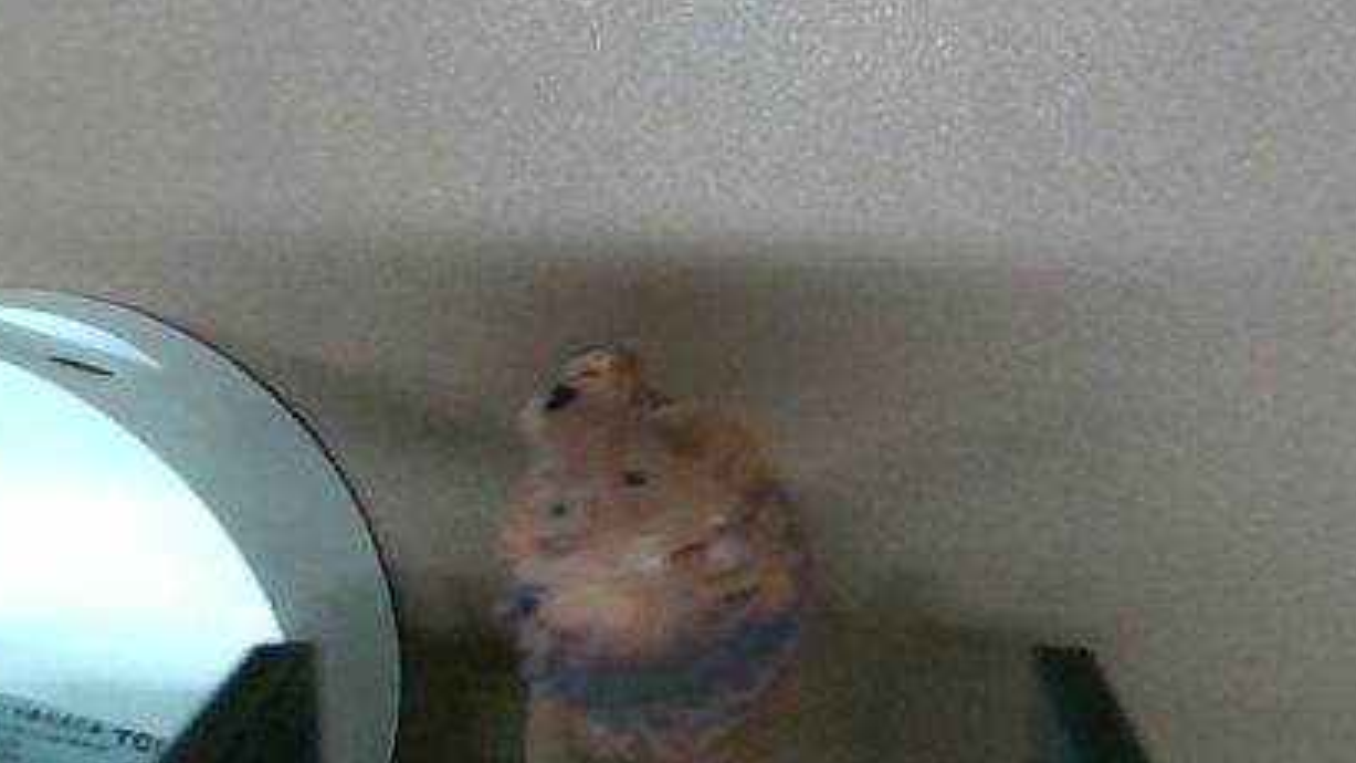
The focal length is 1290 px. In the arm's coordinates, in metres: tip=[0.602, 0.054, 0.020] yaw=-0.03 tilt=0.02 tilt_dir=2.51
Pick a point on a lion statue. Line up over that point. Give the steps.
Lion statue: at (644, 628)
Spot straight below the gripper: (675, 683)
Gap right in the image ≈ 0.001 m
Gap up in the image ≈ 0.026 m
Image right, in the arm's axes = (cos(yaw), sin(yaw)) = (cos(-0.03), sin(-0.03)) = (1.000, -0.030)
Image up, in the arm's axes = (-sin(yaw), cos(yaw)) = (0.030, 1.000)
Move = gap right × image right + gap up × image up = 0.001 × (1.000, -0.030) + 0.026 × (0.030, 1.000) = (0.002, 0.026) m
Goal = tip + move = (0.602, 0.054) + (0.002, 0.026) = (0.604, 0.080) m
Distance to move = √(0.002² + 0.026²) = 0.026 m
Lined up already (within 0.02 m)? 0.026 ≥ 0.02, so no
